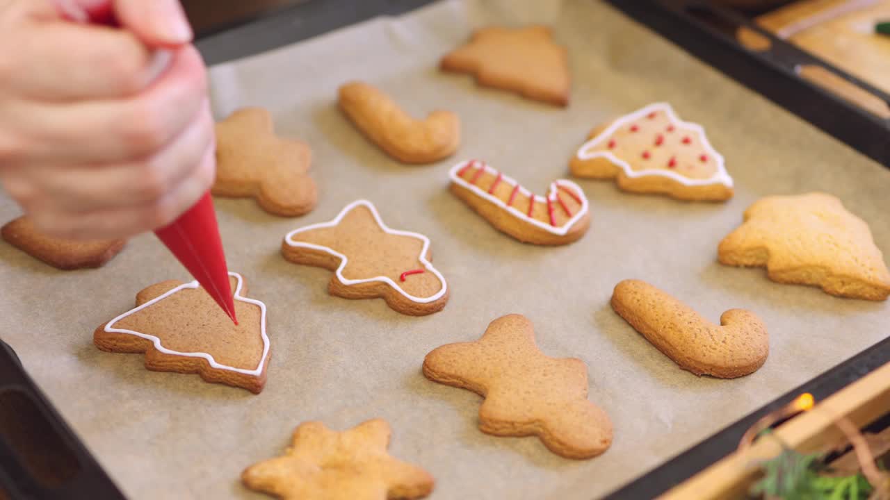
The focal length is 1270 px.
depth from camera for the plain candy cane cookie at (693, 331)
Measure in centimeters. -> approx. 49.4 cm
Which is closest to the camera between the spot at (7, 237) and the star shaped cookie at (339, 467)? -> the star shaped cookie at (339, 467)
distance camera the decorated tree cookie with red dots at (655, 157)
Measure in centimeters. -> approx. 58.5 cm
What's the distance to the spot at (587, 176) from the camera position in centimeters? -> approx. 58.8 cm
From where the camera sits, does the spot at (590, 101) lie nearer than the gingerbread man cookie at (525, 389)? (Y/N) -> N
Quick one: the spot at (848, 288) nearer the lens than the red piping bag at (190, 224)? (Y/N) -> N
